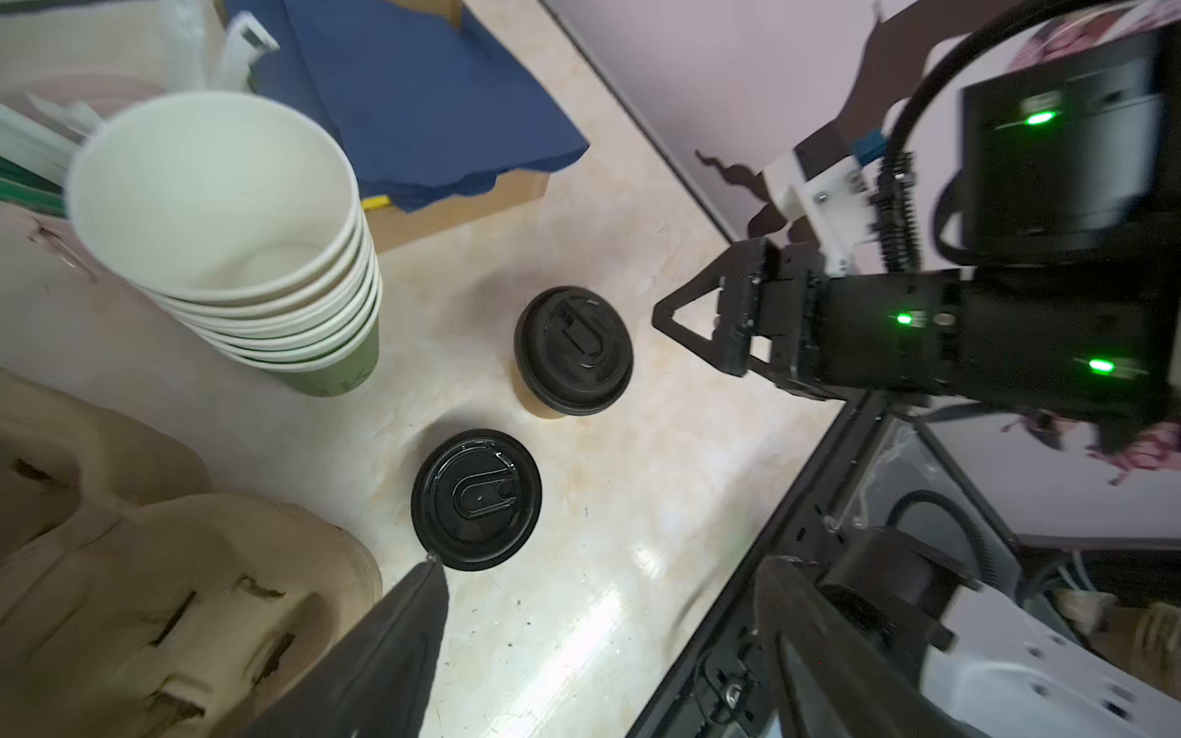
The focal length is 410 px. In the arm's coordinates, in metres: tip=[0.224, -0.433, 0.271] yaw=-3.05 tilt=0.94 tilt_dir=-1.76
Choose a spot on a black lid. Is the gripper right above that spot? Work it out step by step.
Black lid: at (477, 485)
Going straight down, the gripper lands at: (483, 563)
Error right in the picture ≈ -0.009 m
Error up in the picture ≈ 0.049 m
Picture right, in the arm's axes = (cos(yaw), sin(yaw)) = (cos(-3.05), sin(-3.05)) = (-0.996, -0.091)
Picture up, in the arm's axes = (-sin(yaw), cos(yaw)) = (0.091, -0.996)
Move = error right × picture right + error up × picture up = -0.009 × (-0.996, -0.091) + 0.049 × (0.091, -0.996) = (0.013, -0.048) m
Target = tip + move = (0.224, -0.433) + (0.013, -0.048) = (0.237, -0.481) m
Distance to move = √(0.013² + (-0.048)²) = 0.050 m
Lined up (within 0.02 m)? 0.050 ≥ 0.02, so no
